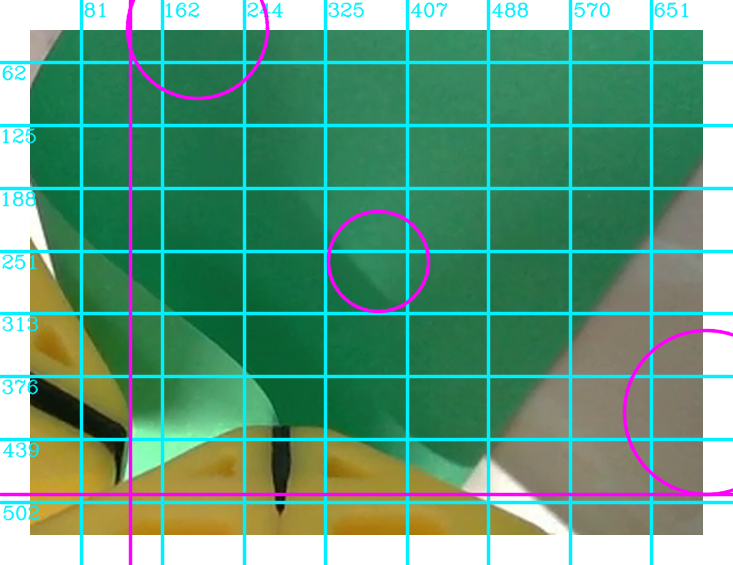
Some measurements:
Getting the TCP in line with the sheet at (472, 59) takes 0.023 m right and 0.046 m up.
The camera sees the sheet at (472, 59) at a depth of 0.091 m.
